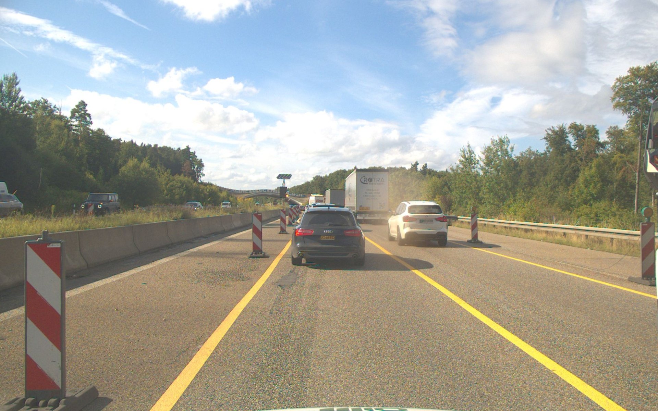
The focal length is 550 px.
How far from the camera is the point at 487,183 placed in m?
67.0

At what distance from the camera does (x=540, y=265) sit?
14.2 meters

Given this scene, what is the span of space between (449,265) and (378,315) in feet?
22.5

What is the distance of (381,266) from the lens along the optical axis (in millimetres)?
13807

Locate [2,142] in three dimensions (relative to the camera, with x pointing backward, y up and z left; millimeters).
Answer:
(-51983, 5370, 31216)

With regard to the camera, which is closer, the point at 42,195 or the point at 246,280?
the point at 246,280

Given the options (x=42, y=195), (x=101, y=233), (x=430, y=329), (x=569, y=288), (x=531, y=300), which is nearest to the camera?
(x=430, y=329)

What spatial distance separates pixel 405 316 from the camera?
25.1 feet

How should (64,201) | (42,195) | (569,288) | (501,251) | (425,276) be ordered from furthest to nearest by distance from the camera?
(64,201) → (42,195) → (501,251) → (425,276) → (569,288)

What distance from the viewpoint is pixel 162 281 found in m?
11.0

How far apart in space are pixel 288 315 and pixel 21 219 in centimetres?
842

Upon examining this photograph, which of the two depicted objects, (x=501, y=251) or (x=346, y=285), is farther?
(x=501, y=251)

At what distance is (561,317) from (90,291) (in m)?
7.53

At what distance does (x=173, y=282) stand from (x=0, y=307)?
10.5 feet

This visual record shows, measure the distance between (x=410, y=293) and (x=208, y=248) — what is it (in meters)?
10.6

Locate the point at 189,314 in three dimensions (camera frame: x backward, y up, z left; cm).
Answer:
(-765, -149, 200)

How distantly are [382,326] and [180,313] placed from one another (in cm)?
277

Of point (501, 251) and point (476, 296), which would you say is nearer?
point (476, 296)

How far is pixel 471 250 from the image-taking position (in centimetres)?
1899

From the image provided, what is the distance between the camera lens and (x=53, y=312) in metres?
3.99

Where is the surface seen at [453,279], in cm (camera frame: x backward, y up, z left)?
(-1158, -154, -248)

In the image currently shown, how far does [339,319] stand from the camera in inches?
294

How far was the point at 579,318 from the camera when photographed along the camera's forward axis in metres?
7.63
